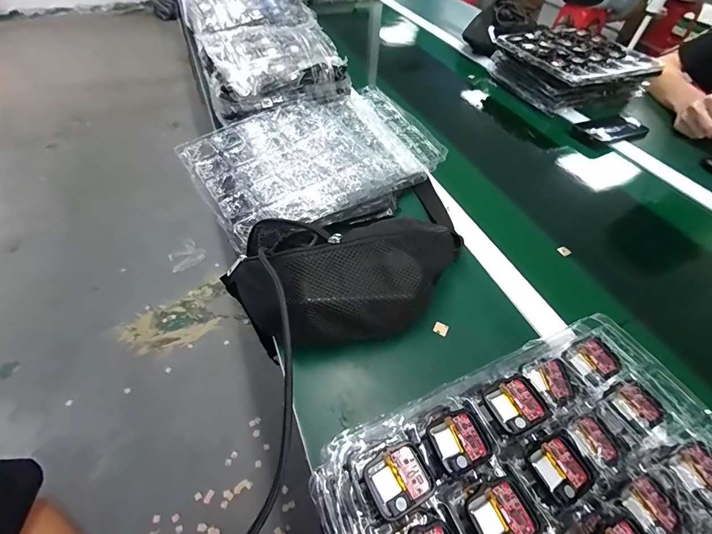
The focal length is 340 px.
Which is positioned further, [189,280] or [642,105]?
[189,280]

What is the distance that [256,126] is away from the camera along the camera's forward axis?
621 mm

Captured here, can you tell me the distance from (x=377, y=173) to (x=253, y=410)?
849mm

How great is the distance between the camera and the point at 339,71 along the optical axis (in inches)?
26.62

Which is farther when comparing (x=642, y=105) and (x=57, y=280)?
(x=57, y=280)

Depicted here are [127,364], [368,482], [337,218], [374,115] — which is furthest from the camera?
[127,364]

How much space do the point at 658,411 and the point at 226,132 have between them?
67.2cm

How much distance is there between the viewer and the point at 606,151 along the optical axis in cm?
70.7

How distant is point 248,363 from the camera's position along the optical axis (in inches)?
44.96

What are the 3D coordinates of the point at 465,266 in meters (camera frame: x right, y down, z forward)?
(0.147, -0.001, 0.465)

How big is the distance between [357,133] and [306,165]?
0.129 metres

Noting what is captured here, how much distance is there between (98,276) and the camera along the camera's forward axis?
1.299m

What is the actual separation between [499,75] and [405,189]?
594 millimetres

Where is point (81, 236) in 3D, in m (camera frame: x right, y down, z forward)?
(-1.067, -0.118, 1.338)

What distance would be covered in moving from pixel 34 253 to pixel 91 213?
0.797 ft

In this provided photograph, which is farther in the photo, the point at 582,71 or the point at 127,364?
the point at 127,364

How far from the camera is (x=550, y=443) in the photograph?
255 mm

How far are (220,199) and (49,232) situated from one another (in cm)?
128.5

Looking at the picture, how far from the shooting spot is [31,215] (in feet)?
4.596

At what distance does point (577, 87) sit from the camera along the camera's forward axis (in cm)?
73.5

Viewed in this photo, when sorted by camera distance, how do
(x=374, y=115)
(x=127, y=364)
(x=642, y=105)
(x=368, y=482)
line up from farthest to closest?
(x=127, y=364) → (x=642, y=105) → (x=374, y=115) → (x=368, y=482)

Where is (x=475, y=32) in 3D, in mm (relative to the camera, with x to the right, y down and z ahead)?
(351, -687, 1009)

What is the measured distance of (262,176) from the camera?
530 mm
